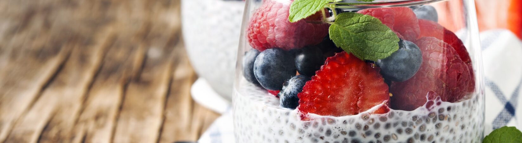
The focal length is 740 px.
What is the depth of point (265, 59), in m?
0.233
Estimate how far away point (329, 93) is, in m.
0.217
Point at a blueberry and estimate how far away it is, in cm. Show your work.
Pixel: (401, 62)
Opposite edges: (382, 76), (419, 49)
Apparent size = √((419 - 382)² + (76 - 49)²) = 46 px
Physical size ≈ 1.3 cm
Distance from the camera = focal length × physical size / apparent size = 740 × 1.3 / 46 = 20.9 cm
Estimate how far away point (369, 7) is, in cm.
22.2
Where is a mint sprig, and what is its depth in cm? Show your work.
Pixel: (363, 36)
Opposite edges: (330, 25), (398, 48)
Apparent size = √((398 - 330)² + (48 - 25)²) = 72 px
Physical size ≈ 2.1 cm
Distance from the camera = focal length × physical size / apparent size = 740 × 2.1 / 72 = 21.6 cm
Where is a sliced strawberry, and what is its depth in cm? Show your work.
Pixel: (344, 88)
Opposite edges: (297, 94), (385, 84)
Apparent size = √((385 - 297)² + (94 - 84)²) = 89 px
Physical size ≈ 2.6 cm
Distance from the camera = focal length × physical size / apparent size = 740 × 2.6 / 89 = 21.6 cm
